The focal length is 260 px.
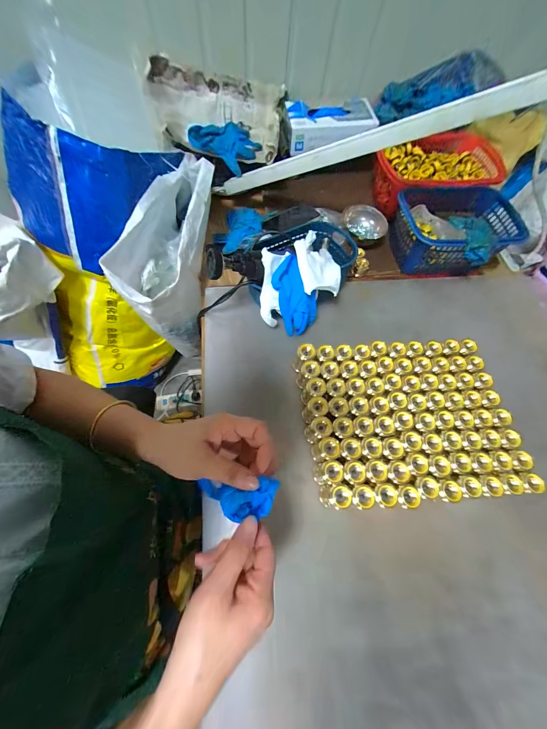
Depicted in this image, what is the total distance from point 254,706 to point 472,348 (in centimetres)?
59.3

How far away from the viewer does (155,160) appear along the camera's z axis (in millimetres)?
516

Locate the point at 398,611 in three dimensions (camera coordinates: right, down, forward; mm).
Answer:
(166, 331, 342)

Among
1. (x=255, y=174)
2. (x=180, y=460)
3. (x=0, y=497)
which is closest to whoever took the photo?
(x=0, y=497)

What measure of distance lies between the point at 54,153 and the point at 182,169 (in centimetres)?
21.5

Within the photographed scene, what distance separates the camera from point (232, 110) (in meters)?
0.703

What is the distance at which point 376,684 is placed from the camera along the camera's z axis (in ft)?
1.015

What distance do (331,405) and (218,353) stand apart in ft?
0.832

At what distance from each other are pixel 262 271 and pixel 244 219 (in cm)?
28.6

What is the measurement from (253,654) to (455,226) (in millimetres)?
787

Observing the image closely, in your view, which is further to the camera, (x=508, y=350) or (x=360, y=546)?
(x=508, y=350)

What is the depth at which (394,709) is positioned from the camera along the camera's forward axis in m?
0.300

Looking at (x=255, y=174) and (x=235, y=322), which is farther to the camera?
(x=255, y=174)

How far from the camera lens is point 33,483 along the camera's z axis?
18.6 cm

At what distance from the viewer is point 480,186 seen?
561mm

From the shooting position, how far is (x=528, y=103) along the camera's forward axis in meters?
0.338

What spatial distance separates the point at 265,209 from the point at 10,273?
1.944ft

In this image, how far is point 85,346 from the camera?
79.0 cm

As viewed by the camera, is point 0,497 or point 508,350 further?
point 508,350

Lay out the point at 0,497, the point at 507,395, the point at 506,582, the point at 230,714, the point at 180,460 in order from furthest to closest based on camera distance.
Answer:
the point at 507,395, the point at 506,582, the point at 230,714, the point at 180,460, the point at 0,497

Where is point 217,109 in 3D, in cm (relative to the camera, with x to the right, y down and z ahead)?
(-15.5, -70.7, 71.0)

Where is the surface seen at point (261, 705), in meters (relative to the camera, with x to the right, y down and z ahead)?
(-0.014, 0.402, 0.302)

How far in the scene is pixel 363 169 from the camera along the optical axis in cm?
75.1
